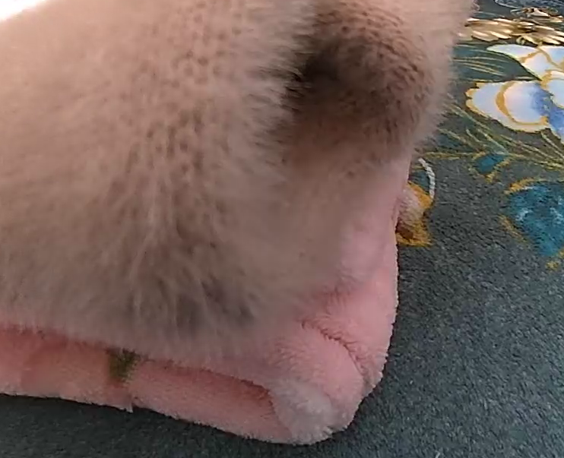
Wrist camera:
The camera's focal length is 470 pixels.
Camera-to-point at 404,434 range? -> 103 millimeters.
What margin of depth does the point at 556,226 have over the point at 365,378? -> 60 millimeters.
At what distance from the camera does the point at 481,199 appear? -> 175 millimeters.
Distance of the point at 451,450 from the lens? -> 97 millimeters.
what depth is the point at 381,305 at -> 104 millimeters.
